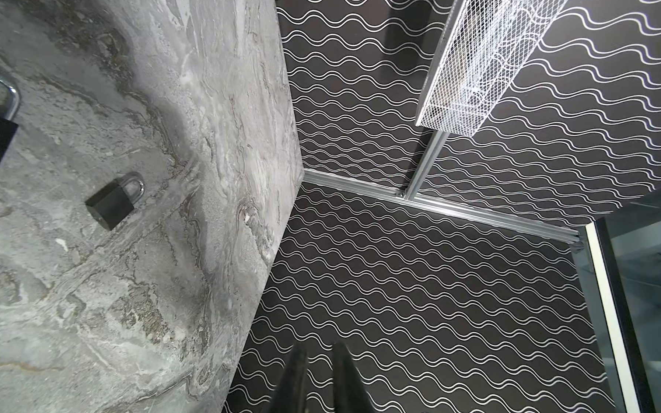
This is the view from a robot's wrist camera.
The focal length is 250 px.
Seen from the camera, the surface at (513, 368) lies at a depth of 69 cm.
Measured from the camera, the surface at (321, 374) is 70 cm away.
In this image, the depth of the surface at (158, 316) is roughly 34 cm.
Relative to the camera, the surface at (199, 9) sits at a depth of 27 cm.
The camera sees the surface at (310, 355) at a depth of 72 cm.
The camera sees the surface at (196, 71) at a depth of 29 cm.
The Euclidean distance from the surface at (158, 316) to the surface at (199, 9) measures 37 cm.
